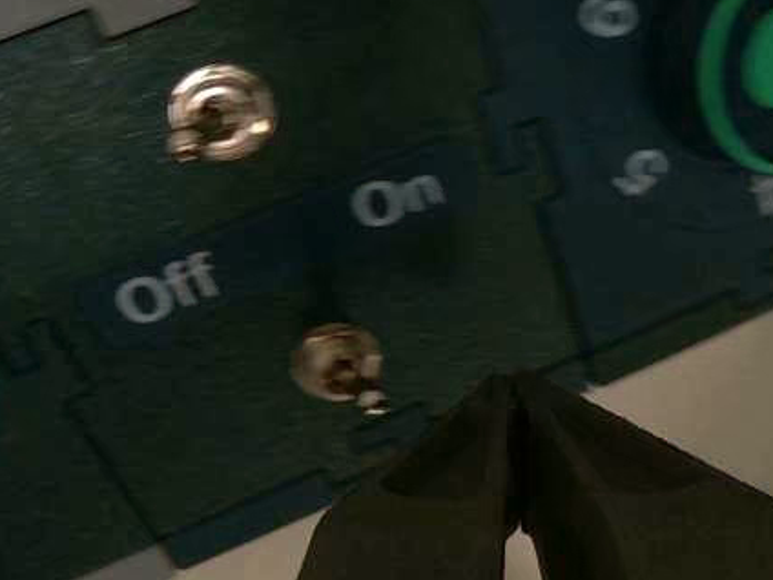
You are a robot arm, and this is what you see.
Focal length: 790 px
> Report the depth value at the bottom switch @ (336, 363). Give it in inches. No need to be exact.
6 in.
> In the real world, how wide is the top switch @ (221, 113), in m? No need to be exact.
0.02 m.
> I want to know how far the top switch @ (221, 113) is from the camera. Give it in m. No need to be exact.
0.14 m.
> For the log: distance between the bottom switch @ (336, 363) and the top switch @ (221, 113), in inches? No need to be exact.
2 in.
